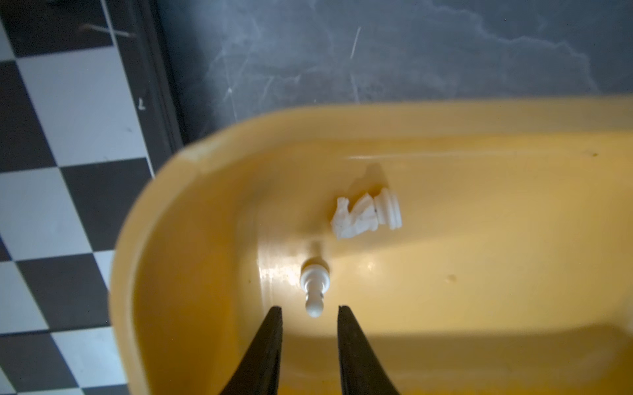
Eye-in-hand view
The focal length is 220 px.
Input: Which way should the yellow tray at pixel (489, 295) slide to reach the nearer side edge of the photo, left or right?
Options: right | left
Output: right
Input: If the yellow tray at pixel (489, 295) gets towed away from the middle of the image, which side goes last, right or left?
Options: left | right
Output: left
